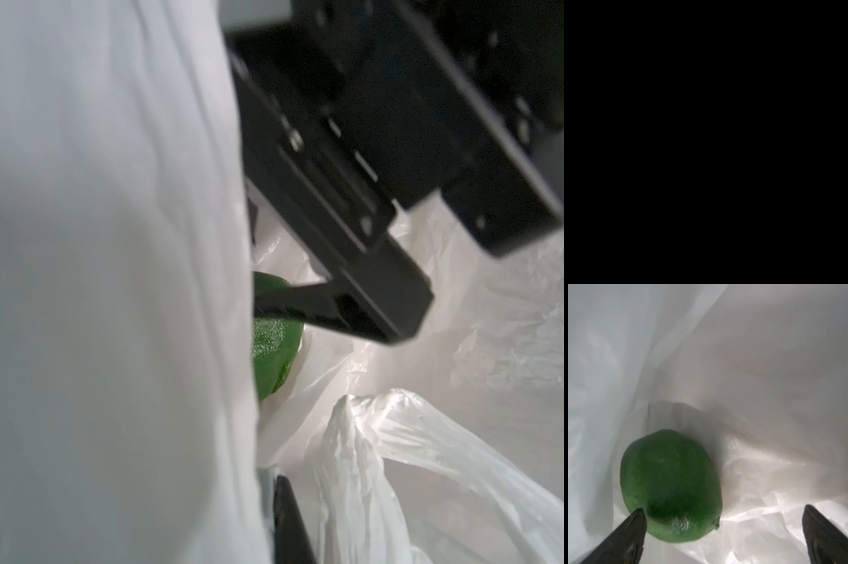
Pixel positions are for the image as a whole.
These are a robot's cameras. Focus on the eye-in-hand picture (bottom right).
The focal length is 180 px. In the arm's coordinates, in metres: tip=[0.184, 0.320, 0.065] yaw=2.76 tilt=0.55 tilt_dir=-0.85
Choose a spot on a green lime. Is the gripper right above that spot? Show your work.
Green lime: pixel (670, 487)
Where the gripper would land: (749, 470)
Gap right in the picture ≈ -0.032 m
Gap up in the picture ≈ 0.005 m, after correcting for the viewing angle (in raw pixels, the point is below the landing spot)
Picture right, in the arm's axes = (cos(yaw), sin(yaw)) = (cos(2.76), sin(2.76)) = (-0.928, 0.372)
Picture up, in the arm's axes = (-sin(yaw), cos(yaw)) = (-0.372, -0.928)
Move = gap right × picture right + gap up × picture up = -0.032 × (-0.928, 0.372) + 0.005 × (-0.372, -0.928) = (0.028, -0.017) m
New position = tip + move = (0.184, 0.320) + (0.028, -0.017) = (0.212, 0.303) m
Length of the move = √(0.028² + (-0.017)²) = 0.033 m
Lined up (within 0.02 m)? 0.033 ≥ 0.02, so no
